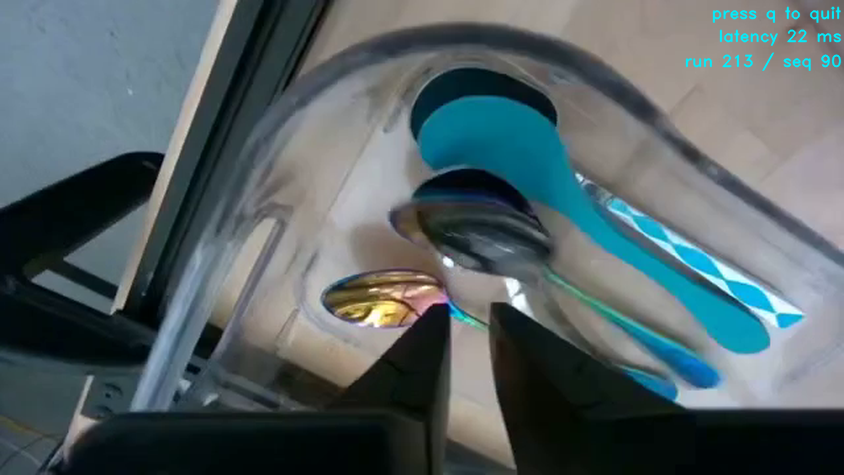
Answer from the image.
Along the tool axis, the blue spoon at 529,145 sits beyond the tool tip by 4.6 cm.
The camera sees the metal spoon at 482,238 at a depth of 14.5 cm.
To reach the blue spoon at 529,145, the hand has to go right.
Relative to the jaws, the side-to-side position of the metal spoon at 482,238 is 0.9 cm right.
